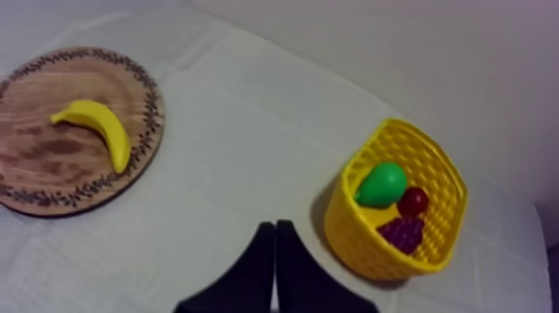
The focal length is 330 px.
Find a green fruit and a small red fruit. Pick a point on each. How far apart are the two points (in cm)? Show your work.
Green fruit: at (381, 191), depth ≈ 45.7 cm
Small red fruit: at (414, 201), depth ≈ 47.0 cm
Gap in the image plane ≈ 6.2 cm
Depth gap = 47.0 - 45.7 = 1.3 cm
Total distance = √(gap in the image plane² + depth gap²) = √(6.2² + 1.3²) = 6.3 cm
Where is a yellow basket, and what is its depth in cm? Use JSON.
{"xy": [398, 143], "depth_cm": 48.4}
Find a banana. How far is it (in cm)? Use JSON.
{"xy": [86, 113], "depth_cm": 35.9}
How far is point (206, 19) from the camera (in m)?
0.60
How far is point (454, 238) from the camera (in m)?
0.37
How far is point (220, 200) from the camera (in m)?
0.40
